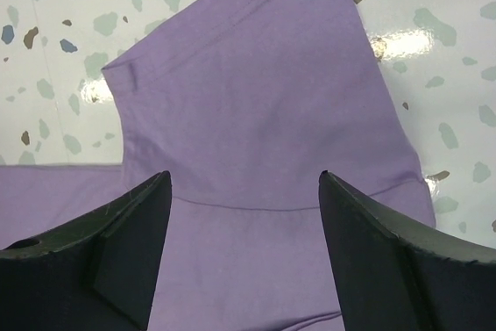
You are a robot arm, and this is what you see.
- Tell me if the tool tip is pointed at the lavender cloth seen at (x=256, y=92) with no more than 3cm of miss.
(a) No
(b) Yes
- (a) No
